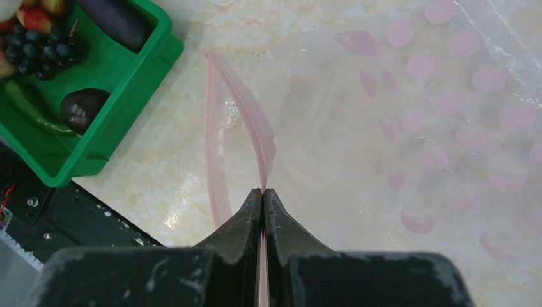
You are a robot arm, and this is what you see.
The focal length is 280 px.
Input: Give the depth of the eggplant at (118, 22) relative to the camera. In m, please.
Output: 0.343 m.
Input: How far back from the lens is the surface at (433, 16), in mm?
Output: 293 mm.
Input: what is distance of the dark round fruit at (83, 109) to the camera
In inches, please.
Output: 12.9 in.
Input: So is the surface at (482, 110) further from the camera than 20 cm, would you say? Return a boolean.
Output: True
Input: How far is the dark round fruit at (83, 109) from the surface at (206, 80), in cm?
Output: 14.9 cm.
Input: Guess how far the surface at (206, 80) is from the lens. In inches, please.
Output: 13.9 in.
